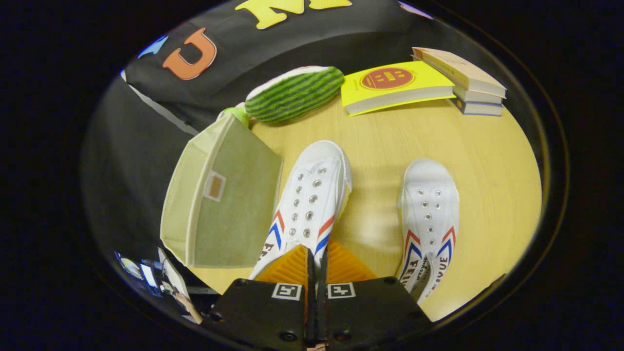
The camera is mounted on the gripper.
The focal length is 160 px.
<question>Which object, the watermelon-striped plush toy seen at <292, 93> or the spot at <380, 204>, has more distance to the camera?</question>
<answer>The watermelon-striped plush toy seen at <292, 93></answer>
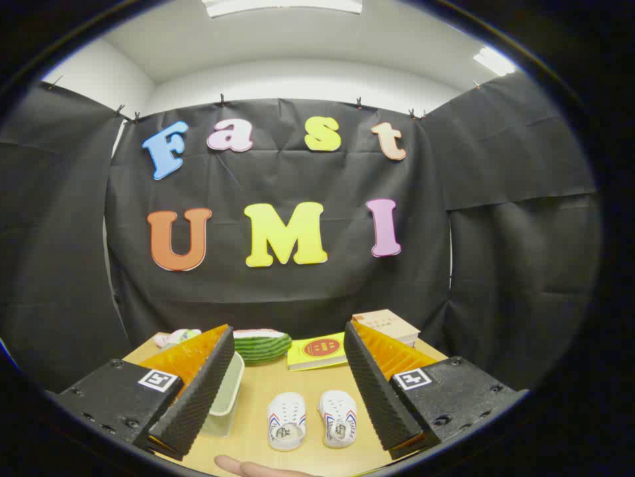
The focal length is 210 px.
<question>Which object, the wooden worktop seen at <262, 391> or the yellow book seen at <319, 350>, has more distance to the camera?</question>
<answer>The yellow book</answer>
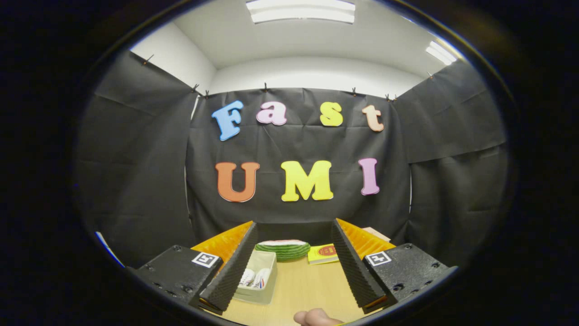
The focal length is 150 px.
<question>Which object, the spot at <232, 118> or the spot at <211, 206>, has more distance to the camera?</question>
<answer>The spot at <232, 118></answer>
